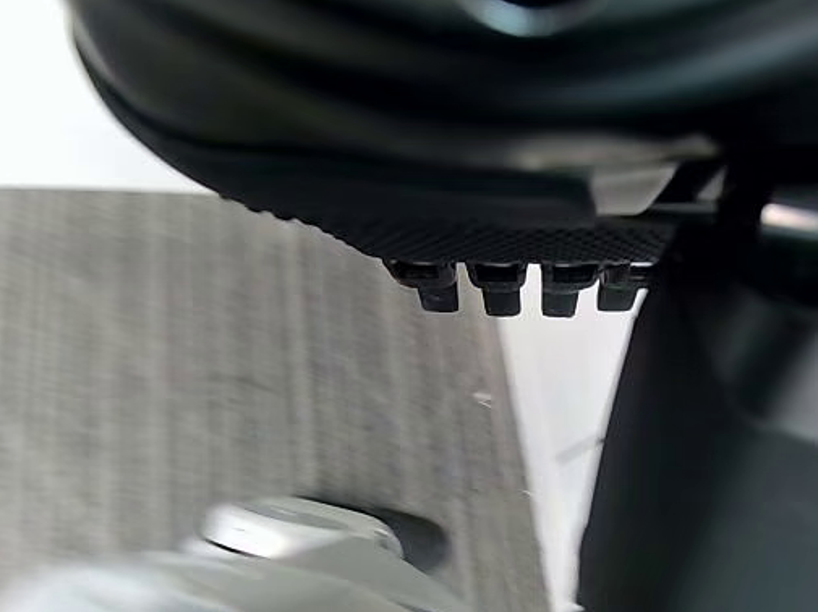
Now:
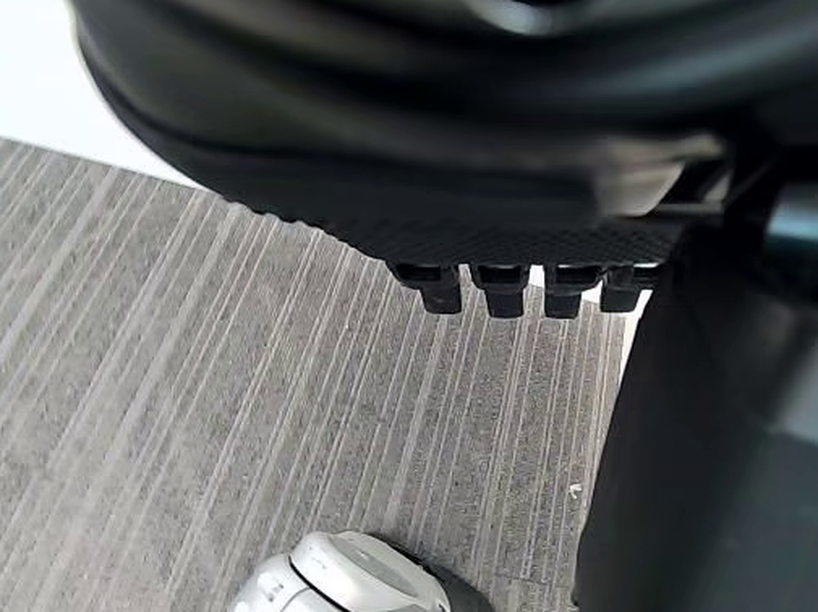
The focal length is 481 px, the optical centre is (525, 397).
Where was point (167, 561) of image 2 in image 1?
hidden
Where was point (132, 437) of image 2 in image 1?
out of view
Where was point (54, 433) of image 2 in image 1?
out of view
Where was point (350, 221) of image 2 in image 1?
on the gripper
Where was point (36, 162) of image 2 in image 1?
out of view
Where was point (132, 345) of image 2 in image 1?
out of view
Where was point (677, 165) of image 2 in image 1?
on the gripper
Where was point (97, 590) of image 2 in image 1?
out of view
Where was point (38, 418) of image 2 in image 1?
out of view
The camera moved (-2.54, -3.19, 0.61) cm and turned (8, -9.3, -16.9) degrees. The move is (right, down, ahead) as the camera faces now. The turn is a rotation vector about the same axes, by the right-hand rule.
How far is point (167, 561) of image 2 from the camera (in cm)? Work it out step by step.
In image 1: hidden, so can't triangulate
Depth ≈ 50.4 cm
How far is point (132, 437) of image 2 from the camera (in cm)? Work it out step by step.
In image 1: out of view, so can't triangulate
Depth ≈ 53.2 cm
